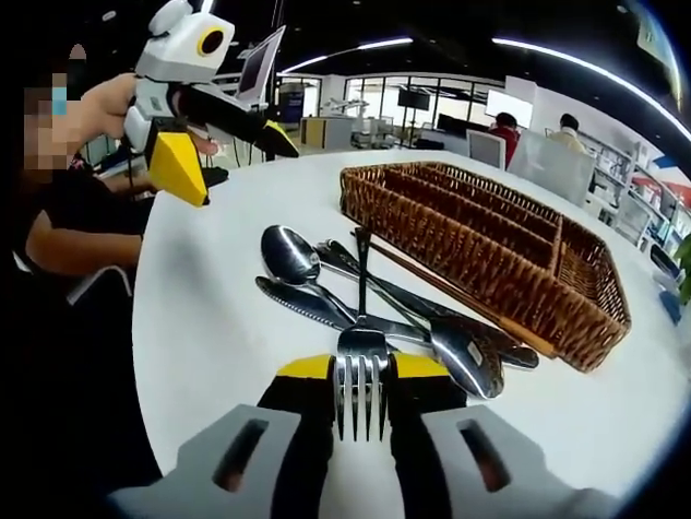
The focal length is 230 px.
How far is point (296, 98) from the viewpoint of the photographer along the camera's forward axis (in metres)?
4.936

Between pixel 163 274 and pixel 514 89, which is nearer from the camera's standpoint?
pixel 163 274

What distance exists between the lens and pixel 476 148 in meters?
1.621

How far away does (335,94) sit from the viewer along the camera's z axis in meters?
5.075

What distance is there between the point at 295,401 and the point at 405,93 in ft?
14.110

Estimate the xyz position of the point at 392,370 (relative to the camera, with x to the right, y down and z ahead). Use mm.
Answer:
(20, 49, 92)

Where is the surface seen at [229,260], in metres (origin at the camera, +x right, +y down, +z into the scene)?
(-0.107, 0.002, 0.195)

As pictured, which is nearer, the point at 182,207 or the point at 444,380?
the point at 444,380

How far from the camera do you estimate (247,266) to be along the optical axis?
0.192 m

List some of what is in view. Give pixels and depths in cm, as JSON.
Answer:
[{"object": "smooth white table", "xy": [204, 314], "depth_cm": 14.2}, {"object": "steel fork", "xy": [361, 357], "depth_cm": 11.0}, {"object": "woven wicker tray", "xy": [488, 250], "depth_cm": 14.7}]

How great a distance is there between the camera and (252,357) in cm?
12.0

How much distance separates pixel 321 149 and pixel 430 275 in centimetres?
467.5

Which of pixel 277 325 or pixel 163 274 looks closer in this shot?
pixel 277 325

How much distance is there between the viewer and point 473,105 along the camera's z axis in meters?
3.504

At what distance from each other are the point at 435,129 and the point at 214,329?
4563mm

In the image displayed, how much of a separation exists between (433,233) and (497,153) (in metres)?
1.867

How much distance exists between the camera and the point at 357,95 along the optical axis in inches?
196.86

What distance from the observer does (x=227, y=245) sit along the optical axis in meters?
0.217
